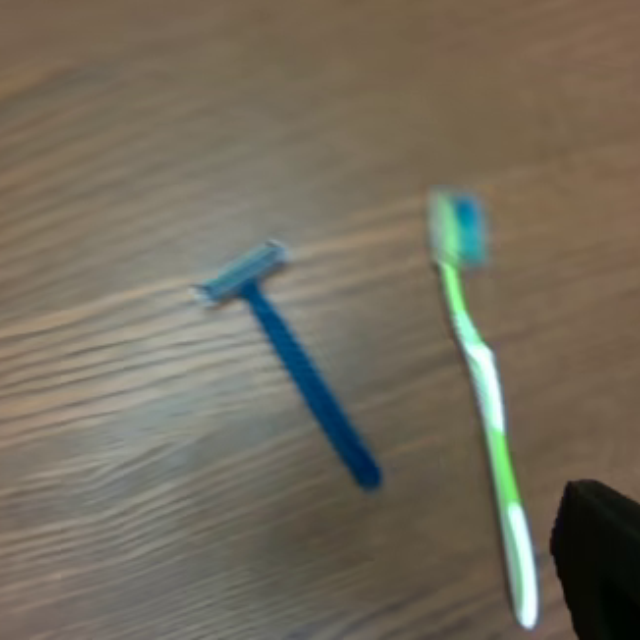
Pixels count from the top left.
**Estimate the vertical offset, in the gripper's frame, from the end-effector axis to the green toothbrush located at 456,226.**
Shift 0.026 m down.

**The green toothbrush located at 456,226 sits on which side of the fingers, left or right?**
My answer: right.

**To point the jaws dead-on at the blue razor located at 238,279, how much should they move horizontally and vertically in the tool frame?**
You'd move 0.004 m left and 0.051 m down.

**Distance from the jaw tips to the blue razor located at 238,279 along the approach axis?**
About 0.201 m, forward only.

